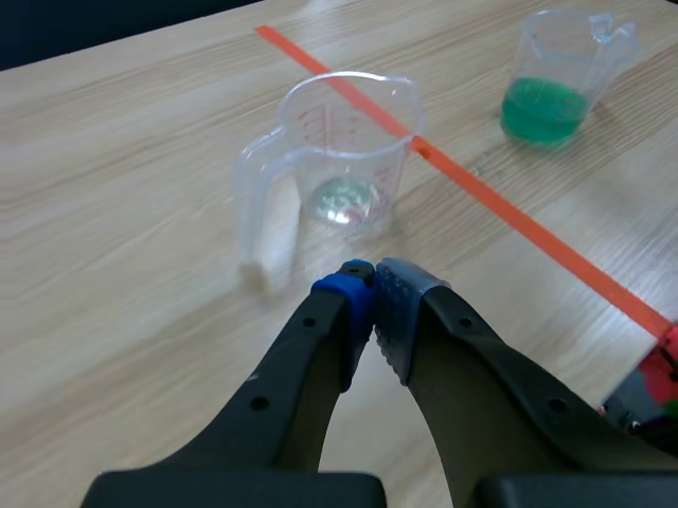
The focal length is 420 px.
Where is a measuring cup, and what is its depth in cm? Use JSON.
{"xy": [344, 161], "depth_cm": 25.5}
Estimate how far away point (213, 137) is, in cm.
38.5
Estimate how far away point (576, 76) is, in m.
0.340
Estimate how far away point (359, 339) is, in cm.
11.3
